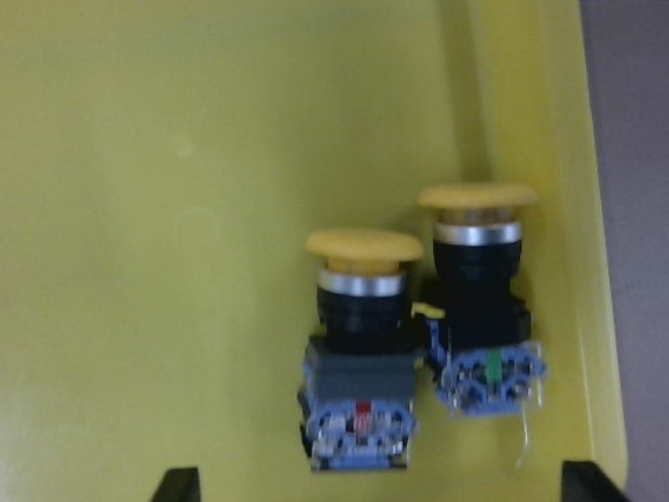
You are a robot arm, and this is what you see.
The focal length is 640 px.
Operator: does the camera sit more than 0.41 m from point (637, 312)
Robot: no
